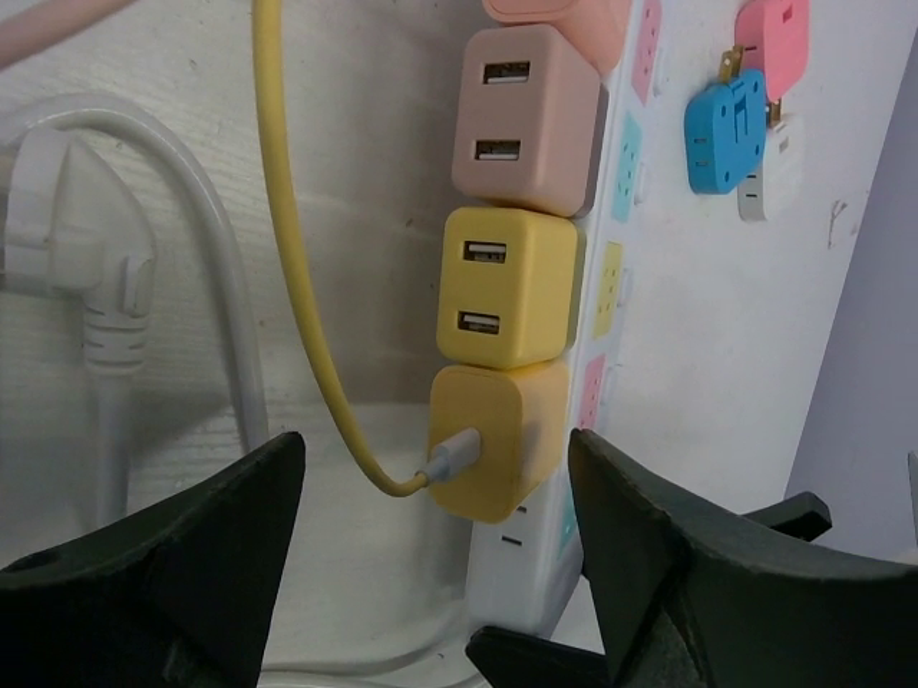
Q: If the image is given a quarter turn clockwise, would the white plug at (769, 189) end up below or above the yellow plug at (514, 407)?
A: Below
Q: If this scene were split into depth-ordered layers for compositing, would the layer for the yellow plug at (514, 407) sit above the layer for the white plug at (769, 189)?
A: Yes
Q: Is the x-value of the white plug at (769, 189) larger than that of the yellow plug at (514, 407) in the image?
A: Yes
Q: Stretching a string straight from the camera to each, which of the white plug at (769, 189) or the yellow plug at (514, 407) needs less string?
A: The yellow plug
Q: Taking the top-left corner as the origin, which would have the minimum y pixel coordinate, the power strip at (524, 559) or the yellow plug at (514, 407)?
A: The yellow plug
